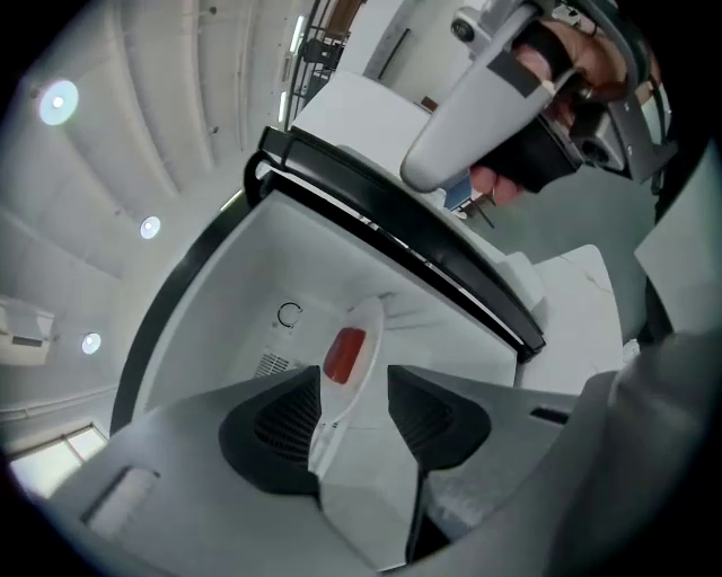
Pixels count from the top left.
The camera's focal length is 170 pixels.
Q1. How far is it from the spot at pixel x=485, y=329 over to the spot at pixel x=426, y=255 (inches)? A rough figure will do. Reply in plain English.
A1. Best guess: 5 inches.

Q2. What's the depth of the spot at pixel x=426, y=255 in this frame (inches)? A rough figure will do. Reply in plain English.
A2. About 6 inches.

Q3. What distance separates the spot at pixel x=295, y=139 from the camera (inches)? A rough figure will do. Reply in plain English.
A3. The depth is 4 inches.

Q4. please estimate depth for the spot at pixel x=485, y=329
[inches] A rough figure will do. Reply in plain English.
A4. It's roughly 7 inches from the lens.

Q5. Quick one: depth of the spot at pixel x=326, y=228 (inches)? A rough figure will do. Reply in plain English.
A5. About 6 inches from the camera.

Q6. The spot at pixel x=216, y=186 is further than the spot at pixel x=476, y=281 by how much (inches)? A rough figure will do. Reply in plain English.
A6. 132 inches.

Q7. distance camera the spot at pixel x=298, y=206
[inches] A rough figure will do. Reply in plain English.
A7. The camera is 5 inches from the spot at pixel x=298, y=206.

